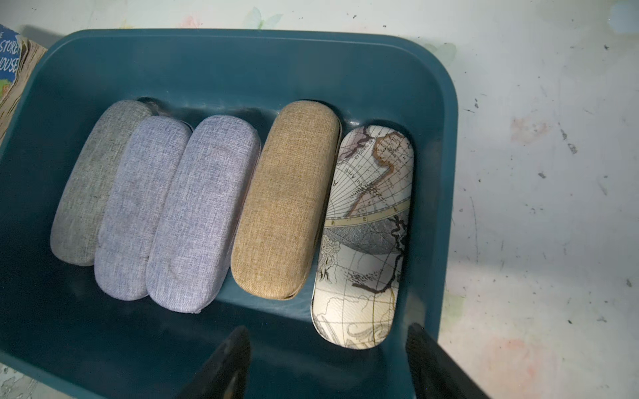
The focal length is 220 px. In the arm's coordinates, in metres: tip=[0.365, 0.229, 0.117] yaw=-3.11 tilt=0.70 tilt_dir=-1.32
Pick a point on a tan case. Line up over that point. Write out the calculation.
Tan case: pixel (287, 200)
Going straight down, the gripper lands at: (338, 303)
Offset right in the image ≈ -0.038 m
Offset up in the image ≈ 0.069 m
Image right, in the arm's axes = (cos(yaw), sin(yaw)) = (cos(-3.11), sin(-3.11)) = (-1.000, -0.032)
Image up, in the arm's axes = (-sin(yaw), cos(yaw)) = (0.032, -1.000)
Move = offset right × image right + offset up × image up = -0.038 × (-1.000, -0.032) + 0.069 × (0.032, -1.000) = (0.040, -0.068) m
Goal = tip + move = (0.365, 0.229) + (0.040, -0.068) = (0.405, 0.161) m
Distance to move = √(0.040² + (-0.068)²) = 0.079 m
Lined up to begin with (within 0.02 m)? 0.079 ≥ 0.02, so no
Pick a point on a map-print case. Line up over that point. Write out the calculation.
Map-print case: pixel (366, 235)
Going straight down, the gripper lands at: (338, 303)
Offset right in the image ≈ 0.020 m
Offset up in the image ≈ 0.044 m
Image right, in the arm's axes = (cos(yaw), sin(yaw)) = (cos(-3.11), sin(-3.11)) = (-1.000, -0.032)
Image up, in the arm's axes = (-sin(yaw), cos(yaw)) = (0.032, -1.000)
Move = offset right × image right + offset up × image up = 0.020 × (-1.000, -0.032) + 0.044 × (0.032, -1.000) = (-0.019, -0.045) m
Goal = tip + move = (0.365, 0.229) + (-0.019, -0.045) = (0.346, 0.184) m
Distance to move = √((-0.019)² + (-0.045)²) = 0.049 m
Lined up to begin with (within 0.02 m)? 0.049 ≥ 0.02, so no
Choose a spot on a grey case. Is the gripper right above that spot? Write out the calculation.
Grey case: pixel (93, 187)
Going straight down, the gripper lands at: (338, 303)
Offset right in the image ≈ -0.231 m
Offset up in the image ≈ 0.088 m
Image right, in the arm's axes = (cos(yaw), sin(yaw)) = (cos(-3.11), sin(-3.11)) = (-1.000, -0.032)
Image up, in the arm's axes = (-sin(yaw), cos(yaw)) = (0.032, -1.000)
Move = offset right × image right + offset up × image up = -0.231 × (-1.000, -0.032) + 0.088 × (0.032, -1.000) = (0.234, -0.081) m
Goal = tip + move = (0.365, 0.229) + (0.234, -0.081) = (0.599, 0.148) m
Distance to move = √(0.234² + (-0.081)²) = 0.248 m
Lined up (within 0.02 m)? 0.248 ≥ 0.02, so no
